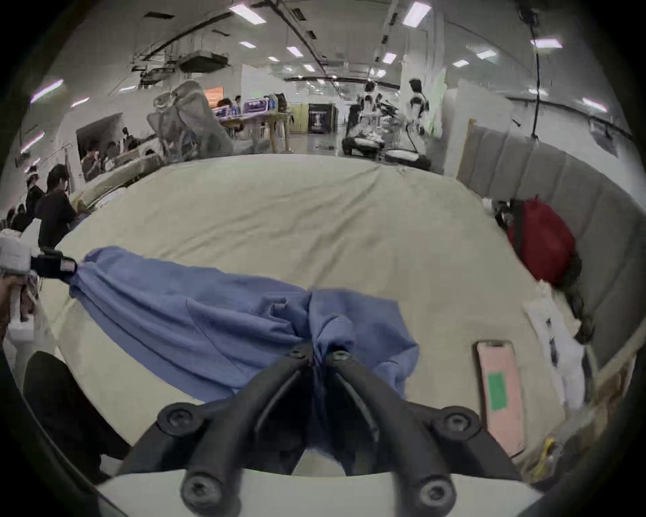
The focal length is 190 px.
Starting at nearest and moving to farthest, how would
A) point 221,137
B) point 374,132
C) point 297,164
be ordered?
point 297,164 < point 221,137 < point 374,132

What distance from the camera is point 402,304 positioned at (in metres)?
0.230

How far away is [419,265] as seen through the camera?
0.291 meters

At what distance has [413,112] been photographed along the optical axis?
6.452 ft

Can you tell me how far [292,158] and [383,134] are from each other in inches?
128.29

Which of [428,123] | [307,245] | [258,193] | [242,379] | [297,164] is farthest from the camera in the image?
[428,123]

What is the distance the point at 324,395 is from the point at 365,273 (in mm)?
206

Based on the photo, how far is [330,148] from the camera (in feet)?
12.918

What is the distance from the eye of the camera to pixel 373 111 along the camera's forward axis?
2.716 meters

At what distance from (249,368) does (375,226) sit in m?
0.331

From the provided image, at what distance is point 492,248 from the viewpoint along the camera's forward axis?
0.351 metres

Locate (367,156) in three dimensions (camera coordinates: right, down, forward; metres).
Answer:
(0.853, -1.952, 3.274)

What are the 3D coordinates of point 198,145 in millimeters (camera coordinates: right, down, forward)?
(-889, -809, 1024)

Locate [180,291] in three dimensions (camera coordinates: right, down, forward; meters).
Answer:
(-0.178, 0.041, 0.193)

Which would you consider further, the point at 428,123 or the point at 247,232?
the point at 428,123

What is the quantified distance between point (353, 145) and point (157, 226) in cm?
363.8

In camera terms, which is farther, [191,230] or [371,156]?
[371,156]

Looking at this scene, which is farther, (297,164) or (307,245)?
(297,164)

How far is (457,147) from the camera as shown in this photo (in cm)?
208.5

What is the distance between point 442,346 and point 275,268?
0.243 m

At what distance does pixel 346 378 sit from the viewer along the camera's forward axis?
7.2 cm

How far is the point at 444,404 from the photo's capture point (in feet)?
0.423

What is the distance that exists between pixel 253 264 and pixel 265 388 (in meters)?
0.227
